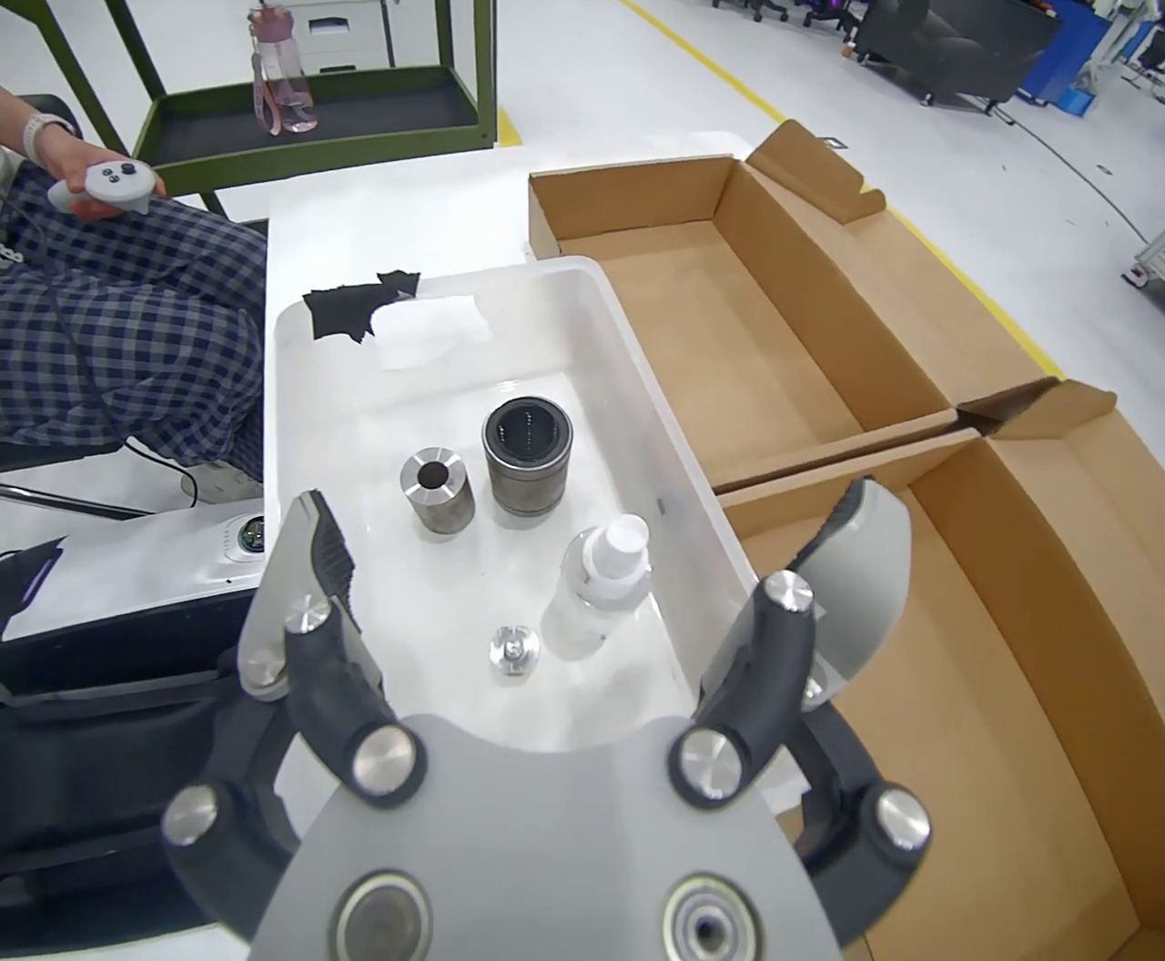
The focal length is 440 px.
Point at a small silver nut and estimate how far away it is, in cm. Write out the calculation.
Position in the image: (514, 652)
Edge pixels: (511, 677), (517, 626)
Apparent size = sqrt((517 - 511)**2 + (677 - 626)**2) = 51 px
Actual size ~ 2.5 cm
Distance = focal length * actual size / apparent size = 440 * 2.5 / 51 = 21.6 cm
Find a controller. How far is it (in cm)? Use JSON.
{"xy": [106, 182], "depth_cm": 43.0}
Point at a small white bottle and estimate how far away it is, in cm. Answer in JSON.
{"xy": [607, 574], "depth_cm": 16.1}
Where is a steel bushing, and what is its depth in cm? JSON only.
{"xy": [437, 489], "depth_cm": 25.0}
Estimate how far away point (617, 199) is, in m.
0.417
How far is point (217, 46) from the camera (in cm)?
203.6
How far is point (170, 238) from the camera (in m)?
0.500
